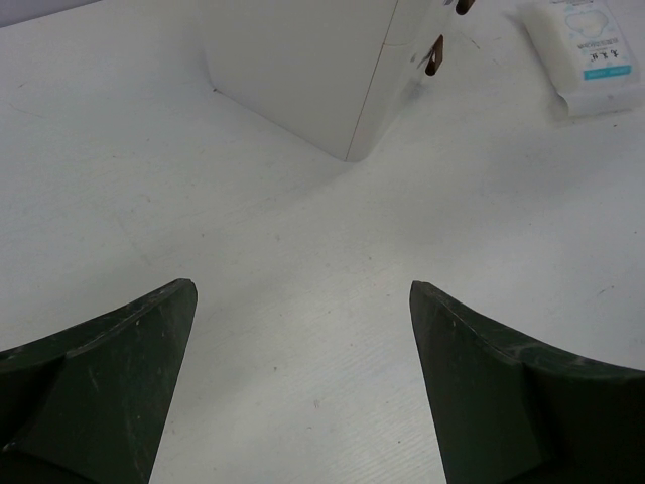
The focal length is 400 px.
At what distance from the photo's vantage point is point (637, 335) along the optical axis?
14.77 inches

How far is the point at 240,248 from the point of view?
14.47 inches

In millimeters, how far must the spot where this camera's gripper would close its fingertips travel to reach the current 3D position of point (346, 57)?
207

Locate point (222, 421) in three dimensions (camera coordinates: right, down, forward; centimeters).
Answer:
(-7.5, 14.2, 31.8)

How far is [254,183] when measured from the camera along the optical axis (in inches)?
15.39

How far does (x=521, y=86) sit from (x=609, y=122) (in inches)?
4.33

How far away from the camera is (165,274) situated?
13.90 inches

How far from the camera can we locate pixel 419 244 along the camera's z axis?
38.6 cm

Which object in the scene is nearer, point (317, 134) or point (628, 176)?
point (317, 134)

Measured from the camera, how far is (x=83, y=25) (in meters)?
0.435

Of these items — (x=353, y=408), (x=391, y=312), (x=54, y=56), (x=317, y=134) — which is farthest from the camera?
(x=54, y=56)

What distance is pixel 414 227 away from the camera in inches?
15.40

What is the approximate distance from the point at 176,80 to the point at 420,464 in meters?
0.439

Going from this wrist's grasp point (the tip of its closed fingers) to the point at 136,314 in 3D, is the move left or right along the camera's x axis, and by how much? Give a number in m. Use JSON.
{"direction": "left", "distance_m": 0.043}

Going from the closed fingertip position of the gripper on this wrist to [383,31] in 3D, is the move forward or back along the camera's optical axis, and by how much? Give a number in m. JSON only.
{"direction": "forward", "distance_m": 0.104}

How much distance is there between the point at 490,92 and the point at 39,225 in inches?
19.41

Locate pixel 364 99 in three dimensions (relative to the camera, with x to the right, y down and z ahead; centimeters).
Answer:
(3.9, -11.6, 31.4)

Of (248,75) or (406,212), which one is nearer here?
(248,75)

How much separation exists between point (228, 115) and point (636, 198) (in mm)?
450

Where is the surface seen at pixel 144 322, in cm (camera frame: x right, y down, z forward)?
(-4.6, 2.1, 10.8)

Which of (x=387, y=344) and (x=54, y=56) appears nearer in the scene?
(x=387, y=344)

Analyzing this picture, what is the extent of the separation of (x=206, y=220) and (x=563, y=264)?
0.355 meters

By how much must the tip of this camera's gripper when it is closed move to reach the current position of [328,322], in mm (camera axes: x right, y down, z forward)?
(17, 51, 203)

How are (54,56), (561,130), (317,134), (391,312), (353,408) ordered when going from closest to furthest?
(353,408) → (391,312) → (317,134) → (54,56) → (561,130)

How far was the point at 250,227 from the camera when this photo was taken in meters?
0.375

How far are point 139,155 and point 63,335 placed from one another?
0.337 m

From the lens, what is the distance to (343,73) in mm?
300
